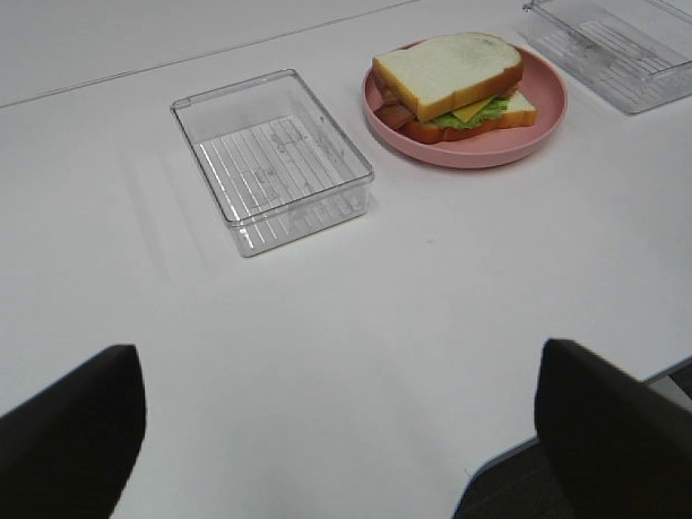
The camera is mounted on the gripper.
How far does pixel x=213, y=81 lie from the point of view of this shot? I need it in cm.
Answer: 65.1 cm
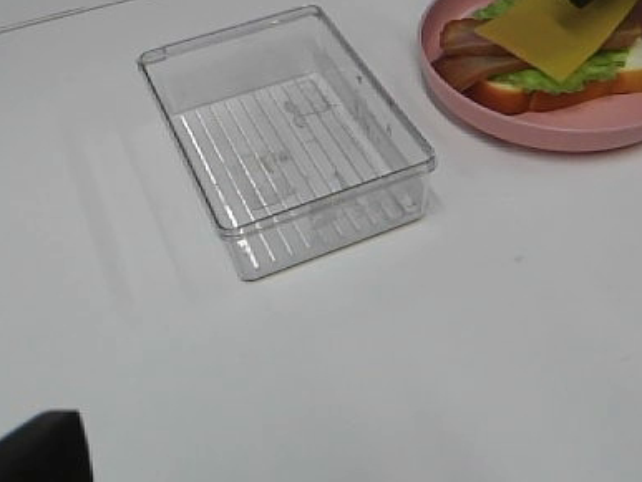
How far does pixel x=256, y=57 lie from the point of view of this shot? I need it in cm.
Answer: 59.2 cm
